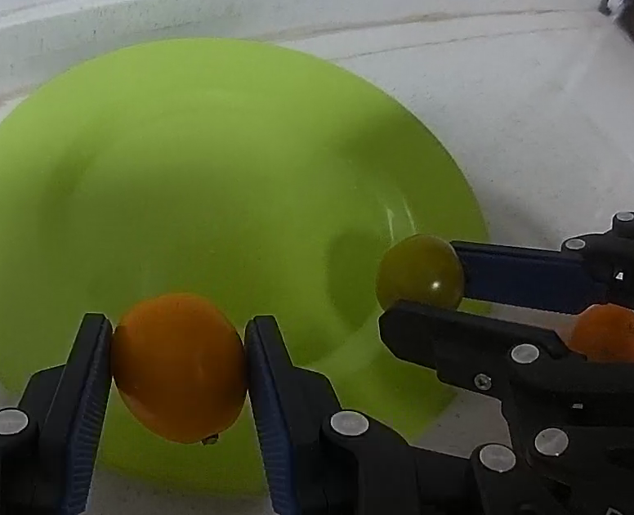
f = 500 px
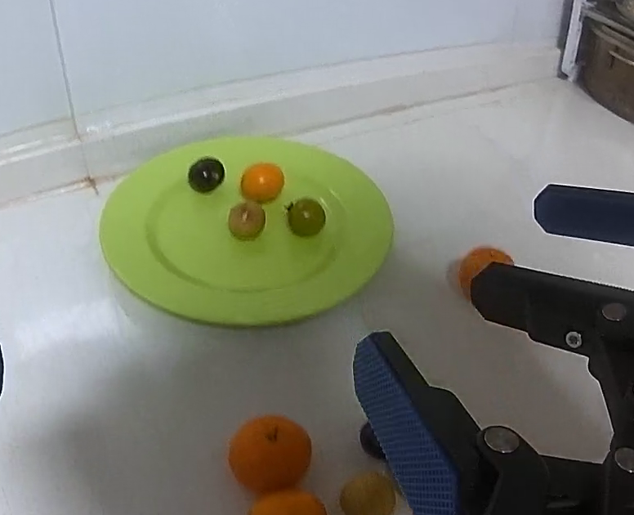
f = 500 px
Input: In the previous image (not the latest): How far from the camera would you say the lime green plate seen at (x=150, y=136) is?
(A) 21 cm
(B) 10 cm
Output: A
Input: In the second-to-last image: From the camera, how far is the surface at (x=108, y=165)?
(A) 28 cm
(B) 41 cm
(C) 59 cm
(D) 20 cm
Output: D
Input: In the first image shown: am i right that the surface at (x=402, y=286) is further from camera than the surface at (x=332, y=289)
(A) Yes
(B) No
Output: B
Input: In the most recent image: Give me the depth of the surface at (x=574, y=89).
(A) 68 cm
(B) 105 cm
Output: A
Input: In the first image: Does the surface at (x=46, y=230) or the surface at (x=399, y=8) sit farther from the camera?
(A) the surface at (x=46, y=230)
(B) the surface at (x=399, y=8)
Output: B
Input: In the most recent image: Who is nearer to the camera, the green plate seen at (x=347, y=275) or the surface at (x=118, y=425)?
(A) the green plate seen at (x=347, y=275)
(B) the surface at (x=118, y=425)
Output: B
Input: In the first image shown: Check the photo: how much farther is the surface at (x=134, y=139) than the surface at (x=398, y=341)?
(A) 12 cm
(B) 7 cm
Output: B
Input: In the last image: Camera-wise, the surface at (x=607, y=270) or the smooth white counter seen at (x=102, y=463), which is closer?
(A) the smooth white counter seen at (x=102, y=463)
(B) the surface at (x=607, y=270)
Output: A
